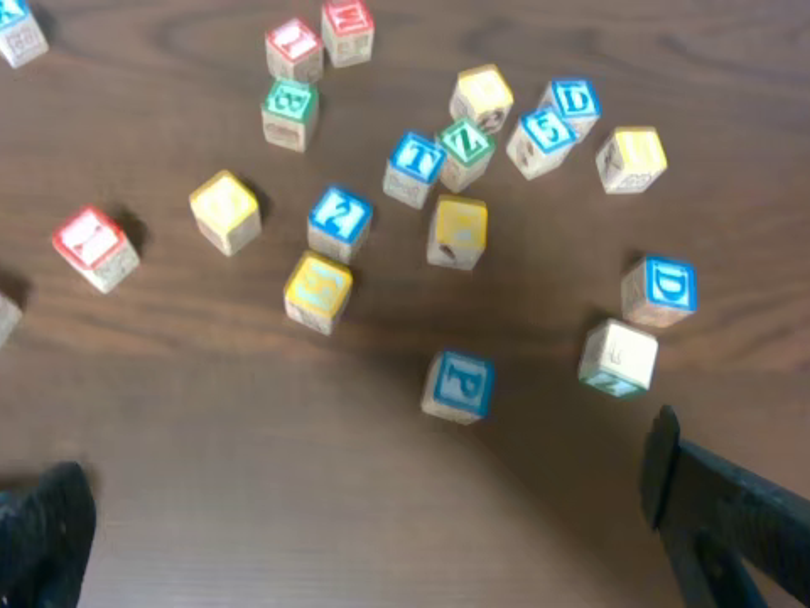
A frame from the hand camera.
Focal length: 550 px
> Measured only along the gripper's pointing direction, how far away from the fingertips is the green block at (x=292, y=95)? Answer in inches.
12.3 inches
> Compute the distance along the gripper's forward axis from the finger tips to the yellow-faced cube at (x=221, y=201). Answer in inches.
9.8 inches
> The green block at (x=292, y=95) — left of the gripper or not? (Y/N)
Y
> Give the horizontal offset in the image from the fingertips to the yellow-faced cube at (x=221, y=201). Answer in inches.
3.2 inches to the left
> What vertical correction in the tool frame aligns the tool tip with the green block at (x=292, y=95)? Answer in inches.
1.8 inches up
